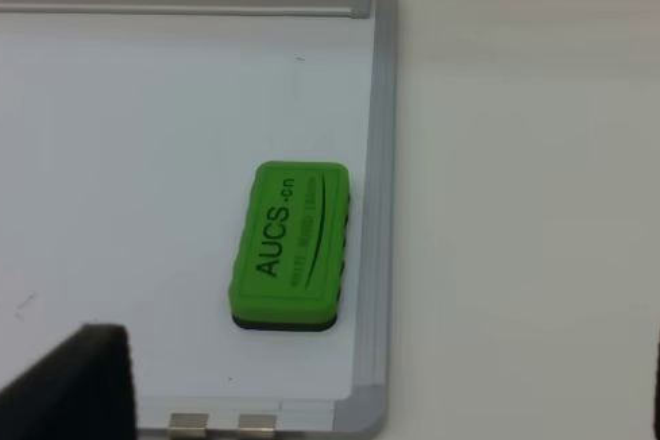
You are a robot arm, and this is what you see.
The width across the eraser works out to 2.3 inches.
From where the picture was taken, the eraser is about 17.6 inches away.
